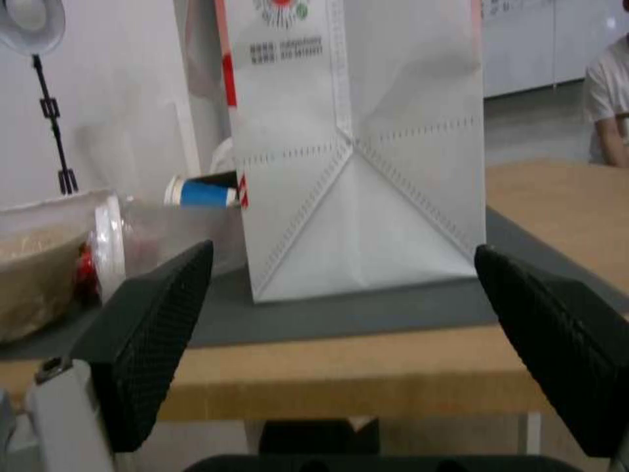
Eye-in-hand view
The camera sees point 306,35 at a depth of 0.232 m.
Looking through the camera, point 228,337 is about 0.222 m away.
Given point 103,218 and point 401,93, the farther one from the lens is point 103,218.
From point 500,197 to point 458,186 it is 0.235 m.
